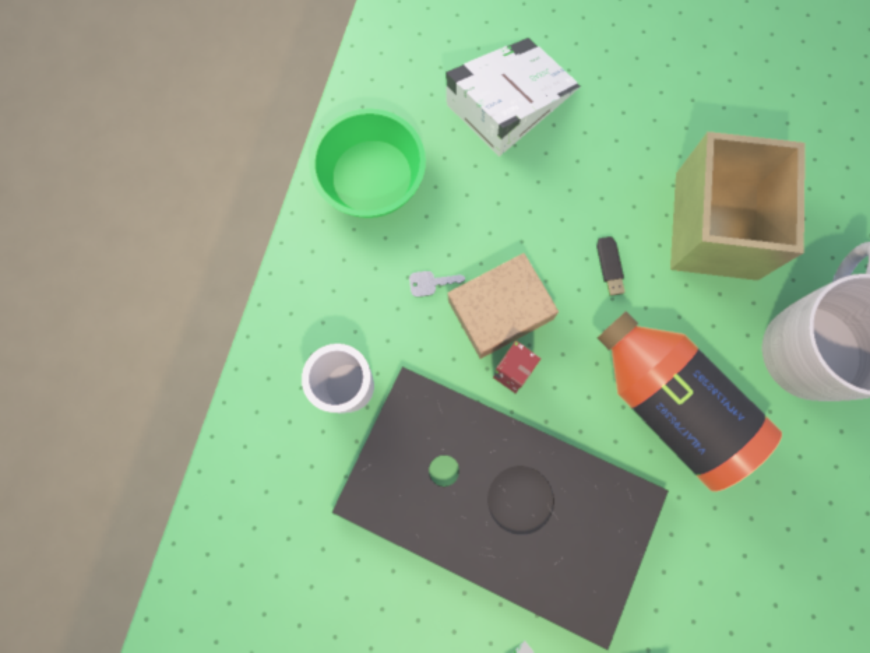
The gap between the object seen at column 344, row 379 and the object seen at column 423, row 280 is 2.7 inches.
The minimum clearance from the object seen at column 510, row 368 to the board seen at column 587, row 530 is 0.7 inches.
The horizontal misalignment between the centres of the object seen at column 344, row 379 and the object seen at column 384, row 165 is 7.0 inches.
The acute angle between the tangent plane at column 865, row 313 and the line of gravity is 3°.
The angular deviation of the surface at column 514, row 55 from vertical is 64°.
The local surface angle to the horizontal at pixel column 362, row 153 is 0°.
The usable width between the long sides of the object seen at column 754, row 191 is 2.4 inches.
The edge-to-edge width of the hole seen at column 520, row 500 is 1.9 inches.
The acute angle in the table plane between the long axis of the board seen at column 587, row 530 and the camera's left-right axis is 25°.
